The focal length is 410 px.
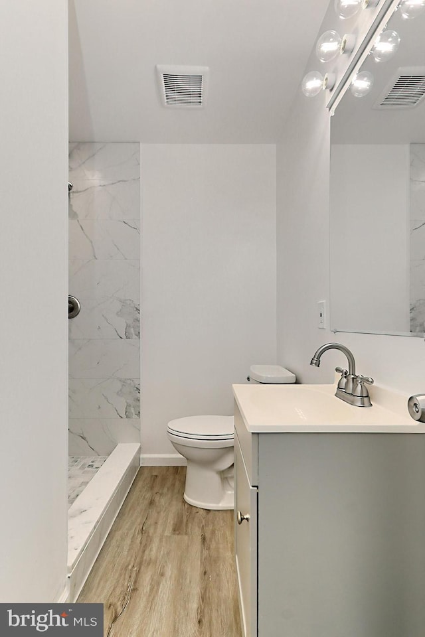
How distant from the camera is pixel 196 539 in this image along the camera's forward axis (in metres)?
1.97

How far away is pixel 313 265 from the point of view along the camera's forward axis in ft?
6.89

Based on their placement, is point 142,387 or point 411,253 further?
point 142,387

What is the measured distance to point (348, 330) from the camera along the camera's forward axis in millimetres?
1588

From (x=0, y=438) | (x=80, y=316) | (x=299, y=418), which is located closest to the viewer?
(x=0, y=438)

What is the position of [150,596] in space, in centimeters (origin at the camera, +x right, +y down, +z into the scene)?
(-23, 104, 154)

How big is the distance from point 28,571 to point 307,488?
0.75 m

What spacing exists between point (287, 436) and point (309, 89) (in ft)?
5.02

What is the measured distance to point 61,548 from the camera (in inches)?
53.3

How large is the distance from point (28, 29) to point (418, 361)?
1357 mm

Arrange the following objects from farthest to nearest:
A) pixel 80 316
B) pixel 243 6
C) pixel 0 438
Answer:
pixel 80 316 > pixel 243 6 > pixel 0 438

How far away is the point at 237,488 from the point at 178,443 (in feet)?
2.74

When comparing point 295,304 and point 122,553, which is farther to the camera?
point 295,304

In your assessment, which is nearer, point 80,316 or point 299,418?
point 299,418

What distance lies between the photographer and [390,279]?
1262 mm

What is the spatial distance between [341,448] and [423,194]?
2.29ft

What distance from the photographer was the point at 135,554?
1.84 meters

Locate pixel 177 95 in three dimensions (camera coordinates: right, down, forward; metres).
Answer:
(-0.21, -1.34, 2.47)

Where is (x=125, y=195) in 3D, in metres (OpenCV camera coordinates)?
(-0.66, -0.93, 3.12)

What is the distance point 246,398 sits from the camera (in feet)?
4.47

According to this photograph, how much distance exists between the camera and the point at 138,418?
3.11 metres

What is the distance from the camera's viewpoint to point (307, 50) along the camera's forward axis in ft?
6.82

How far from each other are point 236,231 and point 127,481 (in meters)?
1.92
